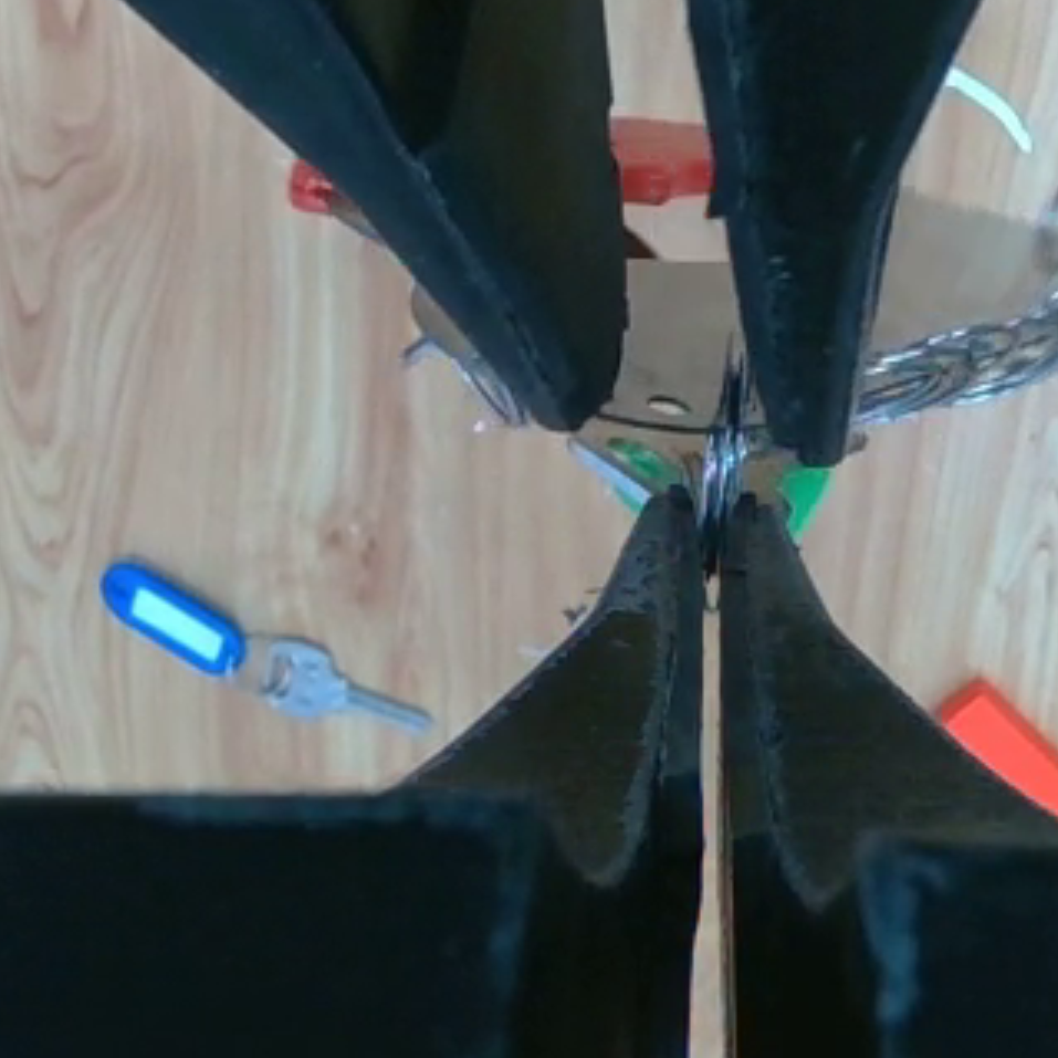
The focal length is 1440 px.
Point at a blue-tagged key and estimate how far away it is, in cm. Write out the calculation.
Location: (190, 628)
Opposite edges: (103, 576), (239, 659)
Size in the image = sqrt((239 - 103)^2 + (659 - 576)^2) = 159 px
Actual size ≈ 4.8 cm
Depth = focal length * actual size / size in the image = 1440 * 4.8 / 159 = 43.5 cm
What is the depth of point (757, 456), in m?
0.141
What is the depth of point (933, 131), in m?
0.361
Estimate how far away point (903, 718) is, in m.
0.091
